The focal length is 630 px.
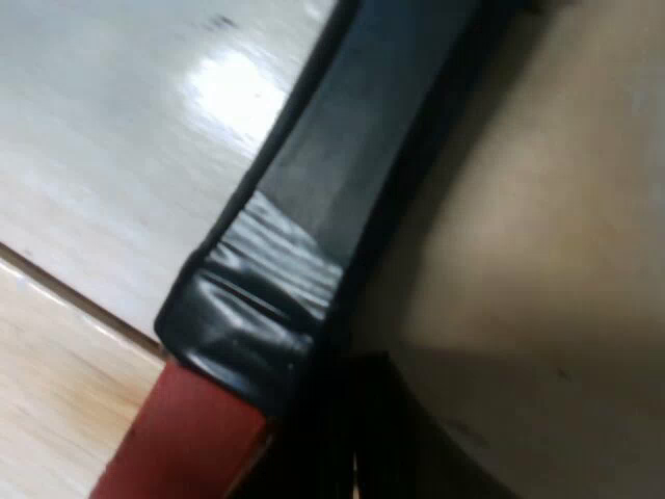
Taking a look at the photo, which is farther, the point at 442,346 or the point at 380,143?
the point at 442,346

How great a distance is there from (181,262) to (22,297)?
1.36 inches

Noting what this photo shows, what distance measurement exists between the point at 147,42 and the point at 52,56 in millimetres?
17

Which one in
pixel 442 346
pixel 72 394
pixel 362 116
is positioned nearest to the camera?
pixel 362 116

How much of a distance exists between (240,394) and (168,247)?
3.4 cm

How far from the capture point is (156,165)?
0.348 ft

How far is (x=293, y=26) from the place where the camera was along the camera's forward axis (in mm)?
94

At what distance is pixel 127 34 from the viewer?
0.328ft

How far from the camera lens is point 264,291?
0.294 ft

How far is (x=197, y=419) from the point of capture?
92 mm

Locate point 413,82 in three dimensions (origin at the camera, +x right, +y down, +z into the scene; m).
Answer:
(0.009, -0.023, 0.082)

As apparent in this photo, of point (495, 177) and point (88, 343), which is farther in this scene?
point (88, 343)

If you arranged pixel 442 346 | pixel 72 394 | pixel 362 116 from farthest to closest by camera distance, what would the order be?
pixel 72 394 > pixel 442 346 > pixel 362 116

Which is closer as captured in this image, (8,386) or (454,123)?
(454,123)

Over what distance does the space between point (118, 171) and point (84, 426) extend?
0.180ft

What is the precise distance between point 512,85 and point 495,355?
43 mm

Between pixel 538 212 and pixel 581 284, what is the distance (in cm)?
1.3

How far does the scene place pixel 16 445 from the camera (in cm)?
13.5

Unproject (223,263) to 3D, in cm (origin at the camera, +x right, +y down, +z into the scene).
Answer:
(-1.7, 0.0, 9.0)

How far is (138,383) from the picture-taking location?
0.122m

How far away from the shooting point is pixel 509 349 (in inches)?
4.07

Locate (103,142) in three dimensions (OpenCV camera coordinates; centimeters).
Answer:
(-4.0, -2.0, 10.7)

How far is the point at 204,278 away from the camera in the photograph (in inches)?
3.55
